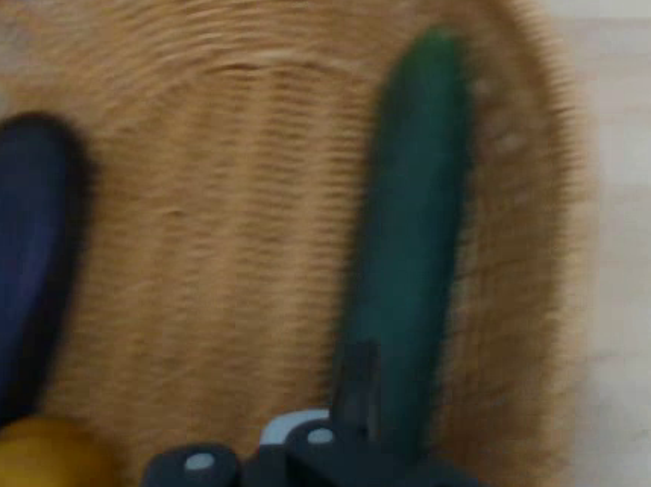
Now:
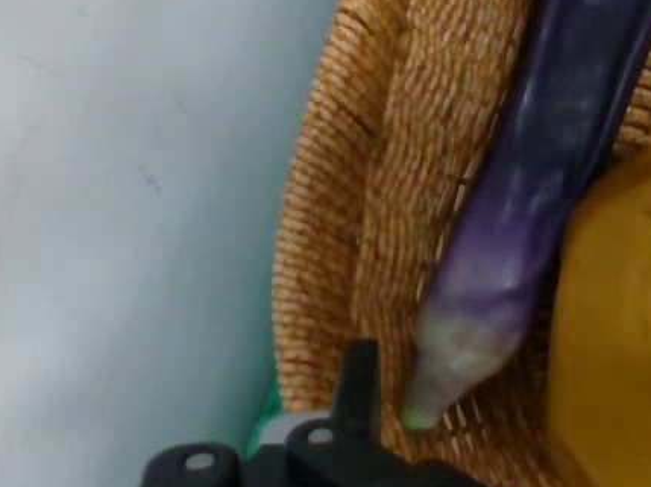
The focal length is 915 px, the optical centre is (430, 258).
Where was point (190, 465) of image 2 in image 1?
on the gripper
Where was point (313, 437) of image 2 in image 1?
on the gripper
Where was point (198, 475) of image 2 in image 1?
on the gripper
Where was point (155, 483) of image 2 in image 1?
on the gripper
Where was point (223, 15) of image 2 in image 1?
out of view
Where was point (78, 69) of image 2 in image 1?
out of view
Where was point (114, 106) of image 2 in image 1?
out of view
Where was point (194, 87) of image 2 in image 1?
out of view
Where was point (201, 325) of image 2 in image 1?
out of view
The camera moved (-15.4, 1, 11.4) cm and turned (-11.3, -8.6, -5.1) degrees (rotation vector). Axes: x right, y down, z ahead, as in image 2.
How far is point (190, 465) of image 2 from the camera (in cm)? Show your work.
Match in image 1: it moves with the camera, so can't triangulate
Depth by eye ≈ 12.9 cm
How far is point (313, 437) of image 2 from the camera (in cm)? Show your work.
Match in image 1: it moves with the camera, so can't triangulate
Depth by eye ≈ 13.9 cm
